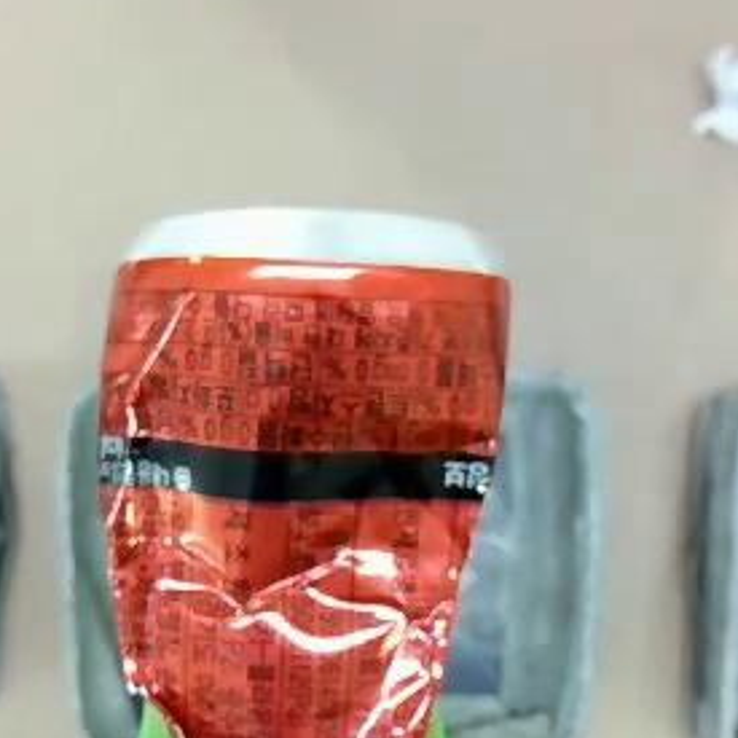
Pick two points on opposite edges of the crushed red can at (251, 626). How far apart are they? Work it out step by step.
True size: about 3.6 cm
Edge pixels: (119, 618), (445, 640)
Size in pixels = sqrt((445 - 119)^2 + (640 - 618)^2) = 327 px
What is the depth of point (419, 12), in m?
0.567
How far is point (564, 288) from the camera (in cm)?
56.5
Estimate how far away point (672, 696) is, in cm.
56.5
